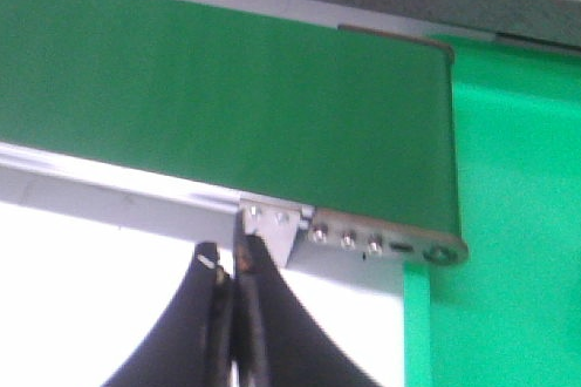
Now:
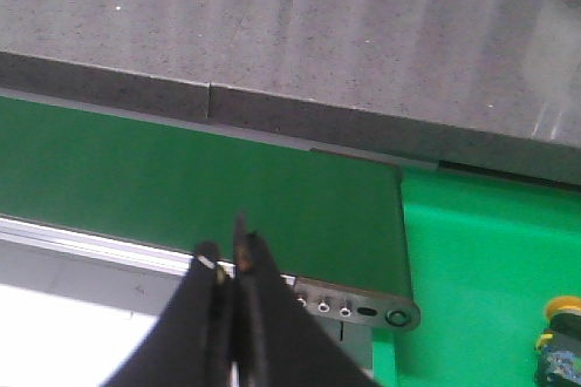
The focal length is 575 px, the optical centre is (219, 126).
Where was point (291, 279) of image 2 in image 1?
[308, 210]
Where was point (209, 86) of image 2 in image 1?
out of view
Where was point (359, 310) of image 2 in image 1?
[390, 245]
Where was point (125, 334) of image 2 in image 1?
[113, 256]
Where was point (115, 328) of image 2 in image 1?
[100, 249]
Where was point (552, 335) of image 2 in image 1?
out of view
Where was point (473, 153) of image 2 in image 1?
[547, 24]
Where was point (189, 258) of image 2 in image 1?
[181, 184]
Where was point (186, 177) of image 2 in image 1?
[180, 69]
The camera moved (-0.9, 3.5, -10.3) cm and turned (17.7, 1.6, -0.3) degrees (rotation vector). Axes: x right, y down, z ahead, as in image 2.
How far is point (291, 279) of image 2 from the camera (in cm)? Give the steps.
Same point in image 1: (308, 210)
Lens distortion: small
With the camera's turn undone = (308, 210) rotated by (-17.7, -1.6, 0.3) degrees = (299, 406)
Parallax in y = 406 - 279 = 127 px
Pixels from centre = 406 - 126 = 280 px
Depth = (focal length * move down - pixels from centre * move ahead) / parallax = (575 * 3.5 - 280 * (-10.3)) / 127 = (2012.5 - (-2884)) / 127 = 4896.5 / 127 = 38.6 cm
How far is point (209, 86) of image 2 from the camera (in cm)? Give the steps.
Same point in image 1: out of view, so can't triangulate
Depth by eye ≈ 54.4 cm
